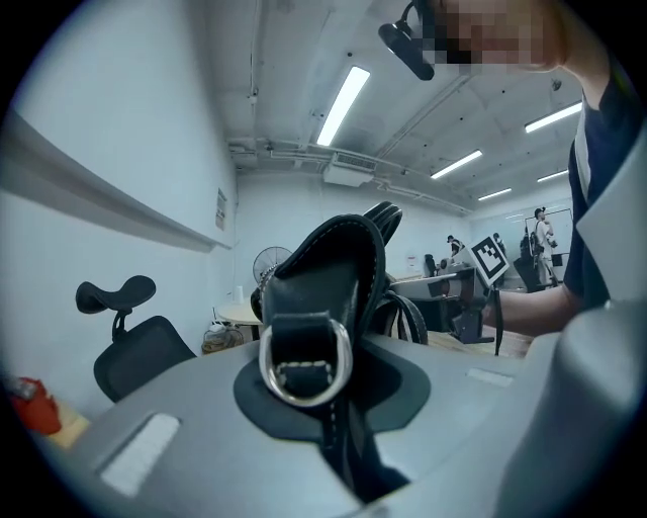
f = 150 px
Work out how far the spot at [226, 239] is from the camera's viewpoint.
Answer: ~2.16 m.
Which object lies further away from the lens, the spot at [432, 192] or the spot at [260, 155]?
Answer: The spot at [432, 192].
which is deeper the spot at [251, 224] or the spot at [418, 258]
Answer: The spot at [418, 258].
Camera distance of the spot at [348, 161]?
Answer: ~2.47 m.
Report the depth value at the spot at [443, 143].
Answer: ~2.42 m.
